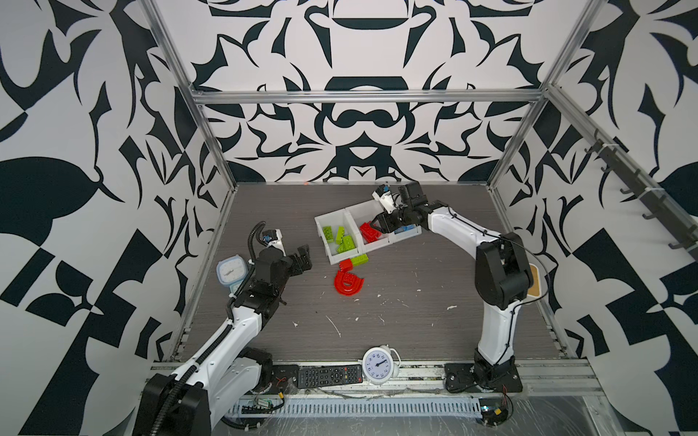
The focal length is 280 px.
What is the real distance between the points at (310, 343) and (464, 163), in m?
0.953
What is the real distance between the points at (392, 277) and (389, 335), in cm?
19.4
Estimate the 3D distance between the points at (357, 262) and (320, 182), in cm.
47.3
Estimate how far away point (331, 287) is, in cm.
93.8
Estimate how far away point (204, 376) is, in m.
0.434
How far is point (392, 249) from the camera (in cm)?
101.9
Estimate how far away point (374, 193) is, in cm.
89.7
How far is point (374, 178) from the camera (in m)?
1.272
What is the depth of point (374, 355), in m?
0.773
